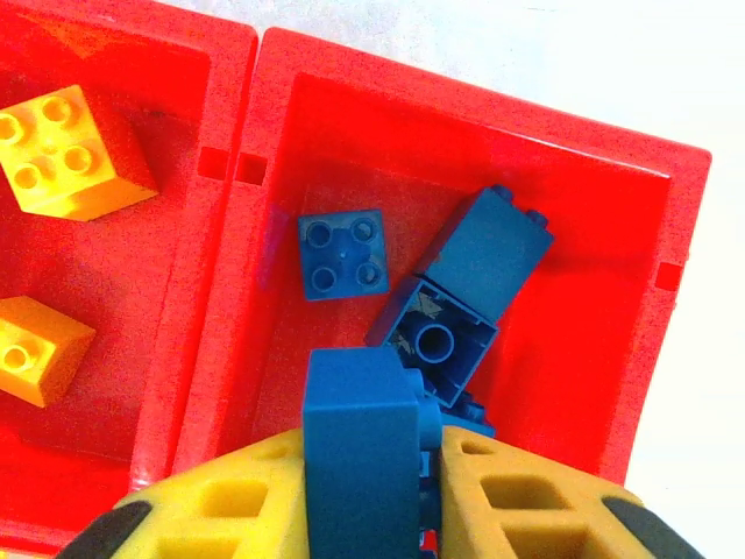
Looking at a see-through print of this image from the printed side, is the blue brick near (342, 245) to the right or left of the yellow plastic brick near (73, 163)? Answer: right
If this photo is mirrored horizontally, which side of the blue brick near (342, 245) will the yellow plastic brick near (73, 163) be on, right or left? Answer: right
